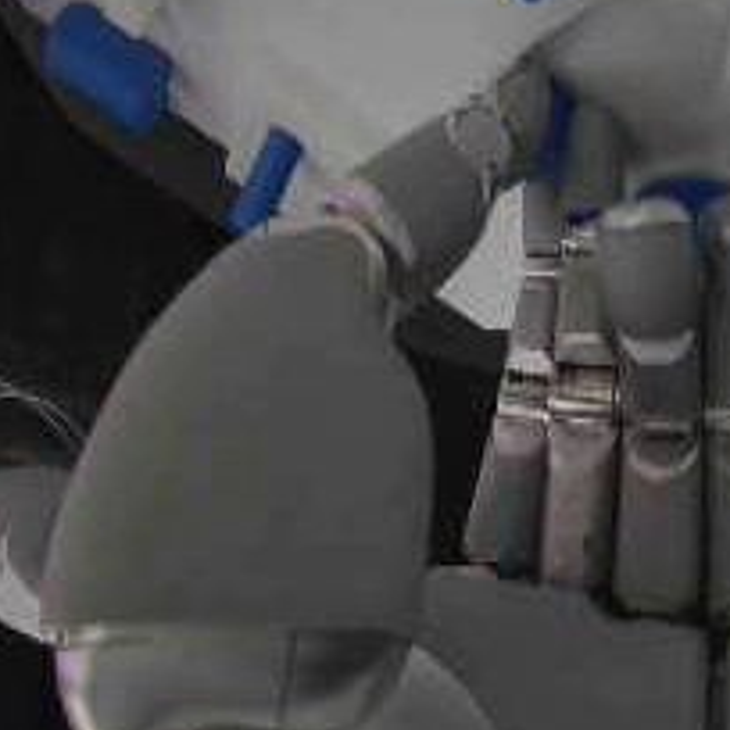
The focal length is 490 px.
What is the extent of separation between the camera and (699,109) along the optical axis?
0.09 metres

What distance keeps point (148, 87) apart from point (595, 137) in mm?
214

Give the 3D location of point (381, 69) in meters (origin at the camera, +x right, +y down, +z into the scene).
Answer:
(0.003, -0.075, 0.144)

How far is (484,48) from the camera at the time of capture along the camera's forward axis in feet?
0.34

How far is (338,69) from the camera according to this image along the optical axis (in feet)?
0.52

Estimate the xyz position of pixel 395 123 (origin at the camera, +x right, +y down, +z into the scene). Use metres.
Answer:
(0.010, -0.070, 0.168)

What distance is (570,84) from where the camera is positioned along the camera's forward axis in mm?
106

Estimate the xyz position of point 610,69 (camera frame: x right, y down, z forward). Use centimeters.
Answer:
(5.5, -5.4, 9.4)

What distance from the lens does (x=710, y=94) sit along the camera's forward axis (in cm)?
8.1

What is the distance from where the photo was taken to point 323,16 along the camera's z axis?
0.14 meters

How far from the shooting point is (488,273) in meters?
0.27

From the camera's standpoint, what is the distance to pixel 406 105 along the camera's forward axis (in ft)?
0.51

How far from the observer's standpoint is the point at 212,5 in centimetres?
16.1

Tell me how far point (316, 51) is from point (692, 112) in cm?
12.2

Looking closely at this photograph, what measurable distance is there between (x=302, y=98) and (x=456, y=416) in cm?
88.4
